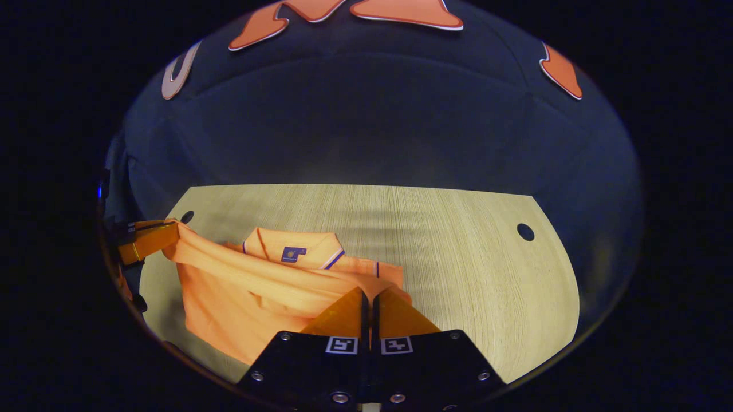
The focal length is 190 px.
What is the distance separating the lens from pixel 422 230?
305 mm

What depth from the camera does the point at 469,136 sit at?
261 mm

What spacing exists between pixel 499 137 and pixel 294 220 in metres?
0.419

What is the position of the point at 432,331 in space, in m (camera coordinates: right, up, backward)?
(0.036, -0.076, -0.077)

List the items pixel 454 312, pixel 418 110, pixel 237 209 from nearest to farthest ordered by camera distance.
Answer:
pixel 454 312 < pixel 418 110 < pixel 237 209

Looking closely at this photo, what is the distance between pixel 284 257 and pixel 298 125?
0.815 feet

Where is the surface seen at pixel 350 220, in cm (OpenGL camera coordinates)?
(-2.9, -1.6, -32.2)

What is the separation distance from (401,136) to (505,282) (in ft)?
1.086

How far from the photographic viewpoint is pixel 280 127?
27.0 centimetres

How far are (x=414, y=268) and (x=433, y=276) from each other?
3.2 cm

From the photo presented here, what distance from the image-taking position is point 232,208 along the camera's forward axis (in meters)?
0.338

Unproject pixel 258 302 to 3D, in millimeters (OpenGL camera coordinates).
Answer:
(-148, -140, -189)

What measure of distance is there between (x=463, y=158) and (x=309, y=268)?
0.343 meters

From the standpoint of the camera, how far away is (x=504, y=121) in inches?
8.44

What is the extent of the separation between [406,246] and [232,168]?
1.454ft

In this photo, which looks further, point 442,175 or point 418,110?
point 442,175

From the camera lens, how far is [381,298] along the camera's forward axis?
0.123 m

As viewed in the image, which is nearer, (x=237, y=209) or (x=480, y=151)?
(x=480, y=151)

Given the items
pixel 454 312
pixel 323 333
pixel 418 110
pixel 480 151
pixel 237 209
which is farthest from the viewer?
pixel 237 209

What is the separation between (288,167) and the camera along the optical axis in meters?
0.356

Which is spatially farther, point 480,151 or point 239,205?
point 239,205

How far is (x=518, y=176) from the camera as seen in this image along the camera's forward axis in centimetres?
31.8

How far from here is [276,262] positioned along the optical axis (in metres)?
0.245
